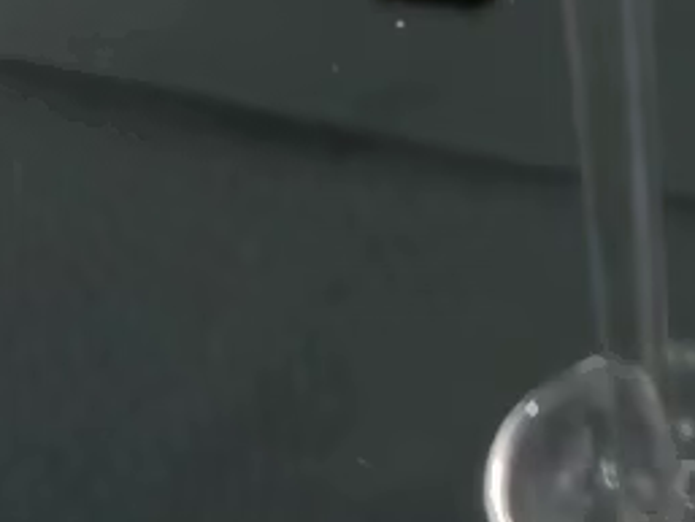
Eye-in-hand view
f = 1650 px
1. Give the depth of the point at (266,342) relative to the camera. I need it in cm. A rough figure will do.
Roughly 44 cm.
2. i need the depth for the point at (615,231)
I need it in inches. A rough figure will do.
Roughly 18 in.
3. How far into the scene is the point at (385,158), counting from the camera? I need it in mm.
Roughly 501 mm.
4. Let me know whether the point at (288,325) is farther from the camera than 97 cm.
No.
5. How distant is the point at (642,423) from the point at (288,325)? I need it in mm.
Roughly 168 mm.
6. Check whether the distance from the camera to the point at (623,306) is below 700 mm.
Yes.
